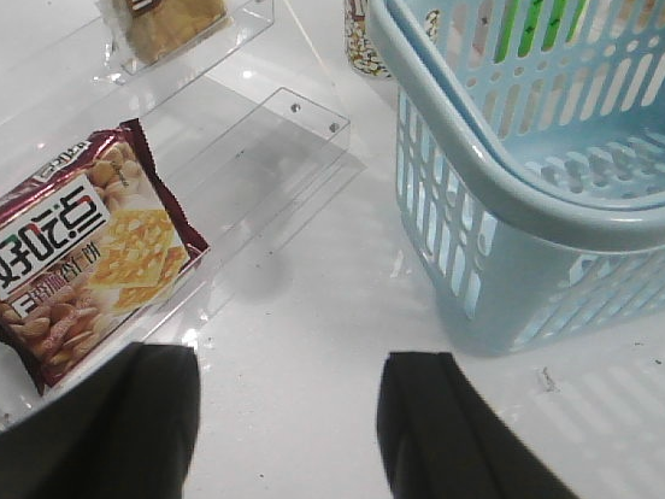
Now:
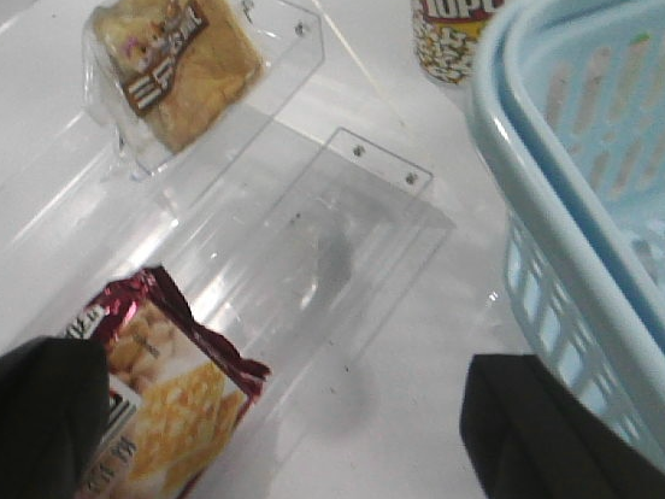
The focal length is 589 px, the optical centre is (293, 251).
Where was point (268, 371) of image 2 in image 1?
[208, 247]
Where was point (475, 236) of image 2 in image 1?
[378, 174]
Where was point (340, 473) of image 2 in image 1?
[257, 321]
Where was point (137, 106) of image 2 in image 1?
[133, 8]
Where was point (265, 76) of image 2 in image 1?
[228, 25]
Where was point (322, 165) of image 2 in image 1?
[265, 120]
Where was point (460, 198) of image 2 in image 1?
[370, 148]
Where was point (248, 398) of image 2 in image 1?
[190, 260]
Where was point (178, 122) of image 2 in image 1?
[159, 38]
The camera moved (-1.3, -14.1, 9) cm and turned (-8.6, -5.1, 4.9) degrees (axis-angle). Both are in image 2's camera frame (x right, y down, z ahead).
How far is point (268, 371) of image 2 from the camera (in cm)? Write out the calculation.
In image 1: (208, 247)
Lens distortion: small
With the camera's turn undone = (208, 247) rotated by (8.6, 5.1, -4.9) degrees = (257, 163)
Shift in y = 163 - 371 = -208 px
Pixels from centre = 163 - 251 = -88 px
Depth = (focal length * move down - pixels from centre * move ahead) / shift = (589 * (-14.1) - (-88) * 9) / (-208) = (-8304.9 - (-792)) / (-208) = -7512.9 / (-208) = 36.1 cm
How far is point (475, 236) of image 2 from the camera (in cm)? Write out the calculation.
In image 1: (378, 174)
Lens distortion: small
With the camera's turn undone = (378, 174) rotated by (8.6, 5.1, -4.9) degrees = (425, 70)
Shift in y = 70 - 236 = -166 px
Pixels from centre = 70 - 251 = -181 px
Depth = (focal length * move down - pixels from centre * move ahead) / shift = (589 * (-14.1) - (-181) * 9) / (-166) = (-8304.9 - (-1629)) / (-166) = -6675.9 / (-166) = 40.2 cm
